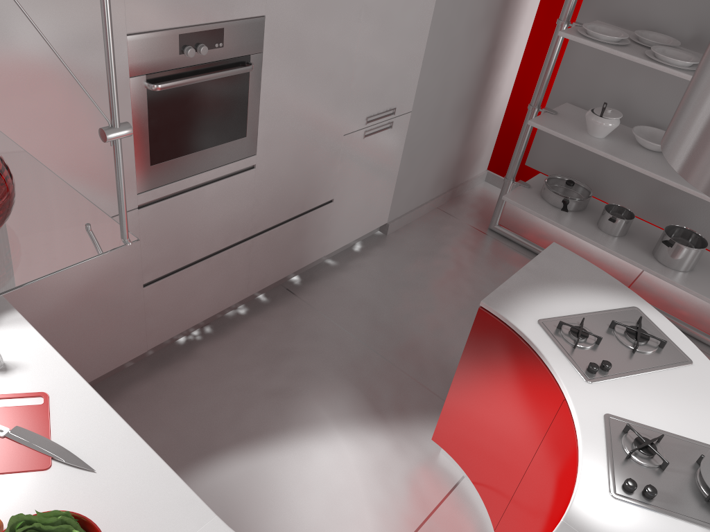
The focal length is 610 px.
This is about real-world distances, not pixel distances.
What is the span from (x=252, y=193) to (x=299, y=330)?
31.1 inches

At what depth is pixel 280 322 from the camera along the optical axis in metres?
3.23

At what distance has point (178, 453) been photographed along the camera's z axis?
2.51m

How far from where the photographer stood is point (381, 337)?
3.25 m

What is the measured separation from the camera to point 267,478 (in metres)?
2.48

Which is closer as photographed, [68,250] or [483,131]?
[68,250]

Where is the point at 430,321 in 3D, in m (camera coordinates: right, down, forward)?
(0.42, 0.31, 3.43)

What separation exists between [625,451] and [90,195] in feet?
6.24

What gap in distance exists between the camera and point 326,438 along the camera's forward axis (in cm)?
268

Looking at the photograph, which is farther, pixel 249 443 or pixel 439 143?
pixel 439 143

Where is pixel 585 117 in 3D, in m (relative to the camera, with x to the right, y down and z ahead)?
(1.40, -0.91, 3.75)

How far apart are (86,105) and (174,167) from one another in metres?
0.46

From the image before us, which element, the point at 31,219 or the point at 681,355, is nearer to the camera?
the point at 31,219

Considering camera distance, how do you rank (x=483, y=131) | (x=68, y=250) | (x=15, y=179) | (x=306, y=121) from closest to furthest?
(x=68, y=250)
(x=15, y=179)
(x=306, y=121)
(x=483, y=131)

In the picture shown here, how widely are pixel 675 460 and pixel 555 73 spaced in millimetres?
3177

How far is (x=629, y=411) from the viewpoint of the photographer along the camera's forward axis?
6.10ft

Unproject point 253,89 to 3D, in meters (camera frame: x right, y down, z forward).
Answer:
(-0.41, -0.72, 2.51)

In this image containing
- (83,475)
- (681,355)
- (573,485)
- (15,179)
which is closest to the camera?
(15,179)

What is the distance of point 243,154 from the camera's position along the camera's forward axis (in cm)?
266

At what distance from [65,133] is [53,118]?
67 mm

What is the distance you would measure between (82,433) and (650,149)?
3240 millimetres

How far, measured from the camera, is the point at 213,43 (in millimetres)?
2248

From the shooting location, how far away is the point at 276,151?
111 inches
